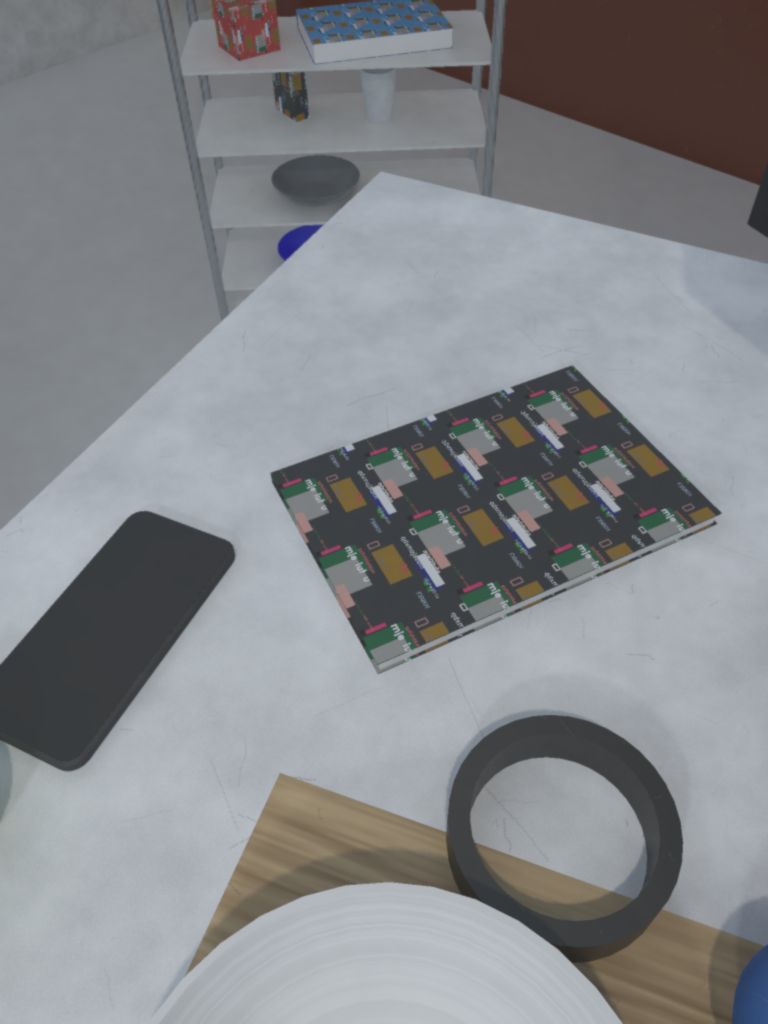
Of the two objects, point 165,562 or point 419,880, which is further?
point 165,562

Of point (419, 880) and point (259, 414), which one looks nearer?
point (419, 880)

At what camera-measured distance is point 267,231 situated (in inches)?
74.84

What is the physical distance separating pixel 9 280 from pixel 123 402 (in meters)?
0.589

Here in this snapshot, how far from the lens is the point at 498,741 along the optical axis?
364mm

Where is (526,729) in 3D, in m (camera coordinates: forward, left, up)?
(0.368, -0.062, -0.095)

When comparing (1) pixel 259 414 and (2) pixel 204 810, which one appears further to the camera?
(1) pixel 259 414

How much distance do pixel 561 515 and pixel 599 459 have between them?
0.051 m

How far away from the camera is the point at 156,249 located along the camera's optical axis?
2.135 metres

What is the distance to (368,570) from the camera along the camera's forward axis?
0.445 meters

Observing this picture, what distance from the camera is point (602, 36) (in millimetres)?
2344

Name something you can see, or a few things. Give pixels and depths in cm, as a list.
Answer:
- book (485, 512): 46.9 cm

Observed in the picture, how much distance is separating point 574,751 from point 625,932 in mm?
80

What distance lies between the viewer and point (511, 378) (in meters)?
0.559

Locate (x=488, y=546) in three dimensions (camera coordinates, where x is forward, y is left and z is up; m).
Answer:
(0.453, -0.056, -0.019)

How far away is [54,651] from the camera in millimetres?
418

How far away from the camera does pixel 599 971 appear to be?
0.327 meters

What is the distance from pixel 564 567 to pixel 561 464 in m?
0.076
